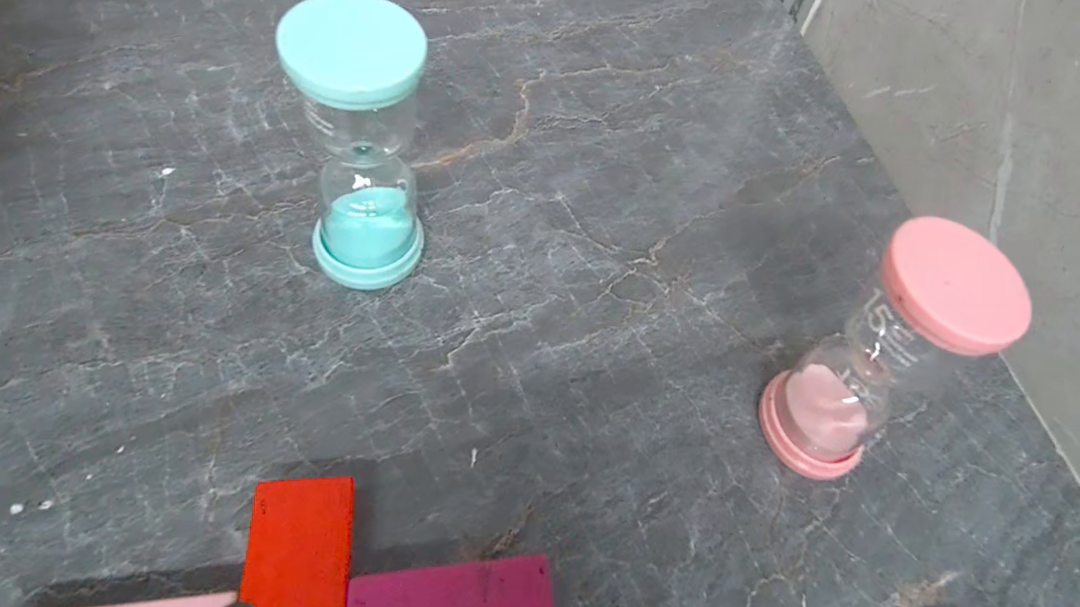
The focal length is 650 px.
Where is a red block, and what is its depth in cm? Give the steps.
Pixel: (298, 553)
Endpoints: (240, 592), (345, 598)
Span in the image = √((345 − 240)² + (598 − 592)²) = 105 px
Actual span ≈ 2.9 cm
Depth = focal length × actual span ÷ span in the image = 650 × 2.9 ÷ 105 = 18.0 cm
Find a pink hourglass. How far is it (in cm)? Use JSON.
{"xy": [947, 298], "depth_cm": 19.0}
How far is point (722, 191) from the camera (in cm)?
34.2
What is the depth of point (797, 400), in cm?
25.2
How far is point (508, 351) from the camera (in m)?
0.263
